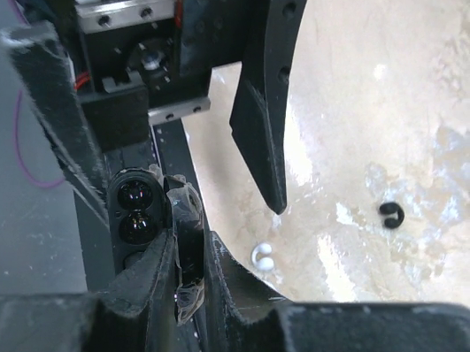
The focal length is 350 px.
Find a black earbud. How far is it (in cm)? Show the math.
Pixel: (390, 208)
Edge pixels: (388, 203), (397, 227)
Apparent span = √((397 - 388)² + (227 - 203)²) = 26 px
Real span ≈ 2.5 cm
Distance from the camera = focal length × real span / apparent span = 350 × 2.5 / 26 = 33.7 cm
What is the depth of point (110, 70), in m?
0.188
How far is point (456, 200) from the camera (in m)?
0.342
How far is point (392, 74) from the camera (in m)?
0.383
